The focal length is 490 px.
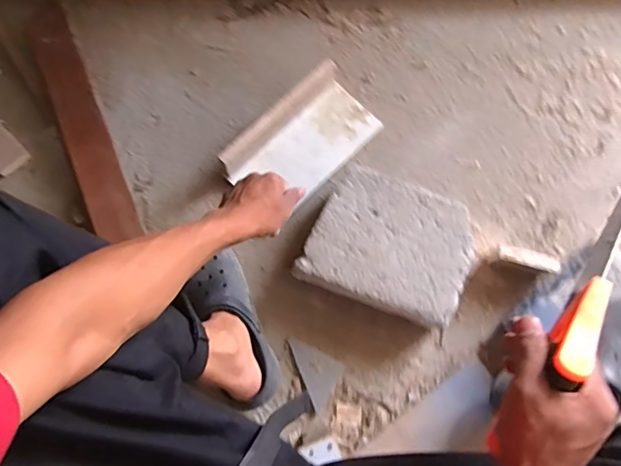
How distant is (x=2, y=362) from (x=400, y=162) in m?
0.713

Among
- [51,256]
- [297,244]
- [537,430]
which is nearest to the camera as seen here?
[537,430]

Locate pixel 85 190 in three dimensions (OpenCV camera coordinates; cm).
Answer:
(-38.0, -7.1, 81.5)

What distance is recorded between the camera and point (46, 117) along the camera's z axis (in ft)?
2.801

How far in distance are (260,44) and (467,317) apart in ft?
2.076

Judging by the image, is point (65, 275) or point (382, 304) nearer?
point (65, 275)

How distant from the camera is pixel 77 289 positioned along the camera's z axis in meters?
0.355

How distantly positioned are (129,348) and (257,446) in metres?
0.149

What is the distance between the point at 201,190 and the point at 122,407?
0.493m

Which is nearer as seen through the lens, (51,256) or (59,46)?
(51,256)

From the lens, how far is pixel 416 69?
93.5cm

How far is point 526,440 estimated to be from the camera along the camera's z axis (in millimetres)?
343

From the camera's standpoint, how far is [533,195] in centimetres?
87.2

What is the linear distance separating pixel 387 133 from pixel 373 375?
429 mm

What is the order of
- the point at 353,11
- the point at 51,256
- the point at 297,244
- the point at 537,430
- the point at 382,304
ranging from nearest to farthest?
the point at 537,430 → the point at 51,256 → the point at 382,304 → the point at 297,244 → the point at 353,11

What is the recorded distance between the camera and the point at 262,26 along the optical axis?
0.949 m

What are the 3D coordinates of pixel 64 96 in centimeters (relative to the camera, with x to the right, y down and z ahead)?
(-42.8, -23.8, 83.8)

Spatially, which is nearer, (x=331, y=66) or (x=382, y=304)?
(x=382, y=304)

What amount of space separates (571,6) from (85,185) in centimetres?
98.3

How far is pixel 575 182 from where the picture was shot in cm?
87.1

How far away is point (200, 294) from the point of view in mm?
726

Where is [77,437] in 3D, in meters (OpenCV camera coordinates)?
(-0.180, 0.158, 0.372)

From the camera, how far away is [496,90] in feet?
3.038
